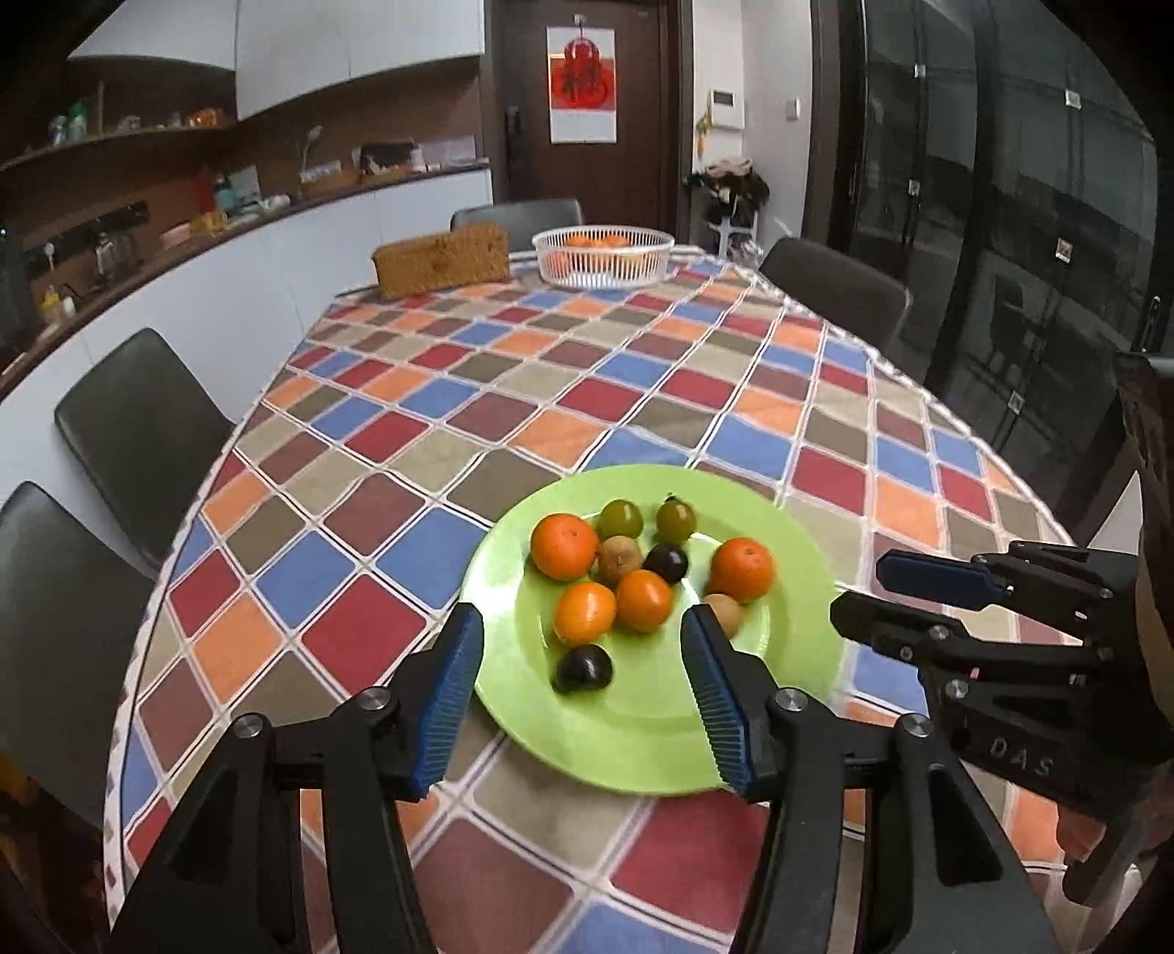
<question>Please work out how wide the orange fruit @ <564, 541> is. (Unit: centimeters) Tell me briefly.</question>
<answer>From the image, the width of the orange fruit @ <564, 541> is estimated at 3.9 cm.</answer>
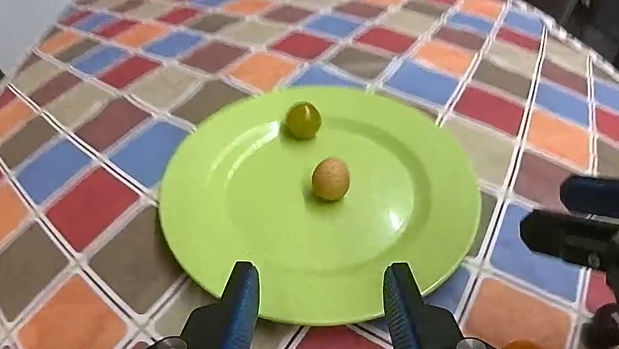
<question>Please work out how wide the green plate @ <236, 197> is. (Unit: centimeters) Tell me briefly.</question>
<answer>From the image, the width of the green plate @ <236, 197> is estimated at 21.3 cm.</answer>
